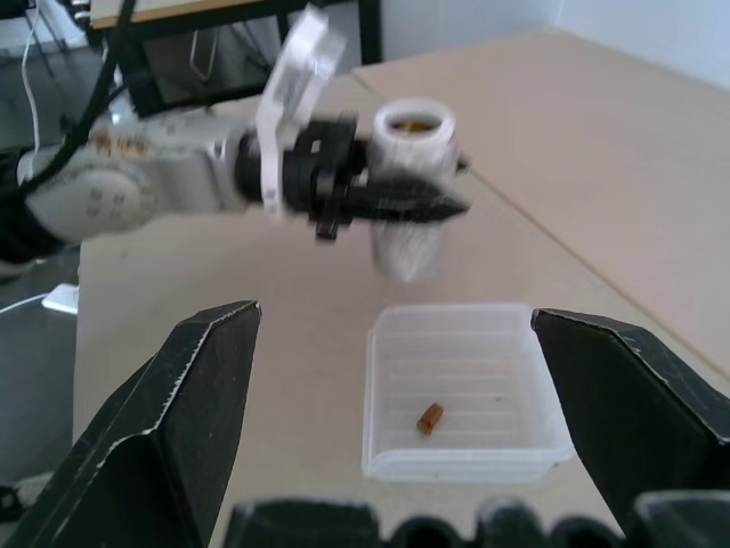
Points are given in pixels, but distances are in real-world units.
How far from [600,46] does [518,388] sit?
0.669 m

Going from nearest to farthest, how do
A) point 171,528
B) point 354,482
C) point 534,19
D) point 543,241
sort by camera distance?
point 171,528
point 354,482
point 543,241
point 534,19

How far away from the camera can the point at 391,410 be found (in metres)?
0.277

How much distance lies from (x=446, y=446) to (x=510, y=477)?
0.122 feet

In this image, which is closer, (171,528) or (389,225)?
(171,528)

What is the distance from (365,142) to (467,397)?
6.74 inches

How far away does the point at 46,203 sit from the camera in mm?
269

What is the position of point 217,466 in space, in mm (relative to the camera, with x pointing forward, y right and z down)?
(74, -23, 32)

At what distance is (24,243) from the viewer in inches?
11.14

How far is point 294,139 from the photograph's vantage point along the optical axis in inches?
10.59

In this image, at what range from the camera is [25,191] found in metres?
0.263

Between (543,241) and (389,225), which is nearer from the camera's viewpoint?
(389,225)

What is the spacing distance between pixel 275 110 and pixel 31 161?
6.04 inches

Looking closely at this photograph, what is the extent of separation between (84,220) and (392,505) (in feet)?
0.814

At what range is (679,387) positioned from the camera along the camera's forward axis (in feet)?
0.209

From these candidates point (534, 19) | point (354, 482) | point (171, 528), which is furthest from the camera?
point (534, 19)

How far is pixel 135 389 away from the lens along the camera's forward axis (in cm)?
6.3

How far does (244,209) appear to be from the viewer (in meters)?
0.299

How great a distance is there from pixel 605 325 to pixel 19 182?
1.026ft

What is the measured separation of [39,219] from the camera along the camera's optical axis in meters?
0.275

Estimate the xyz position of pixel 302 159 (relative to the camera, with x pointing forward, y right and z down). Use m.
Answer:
(0.263, -0.033, -0.067)

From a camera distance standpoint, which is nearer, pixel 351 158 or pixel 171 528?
pixel 171 528

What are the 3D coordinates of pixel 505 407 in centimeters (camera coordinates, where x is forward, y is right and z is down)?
(27.4, 8.9, 8.1)
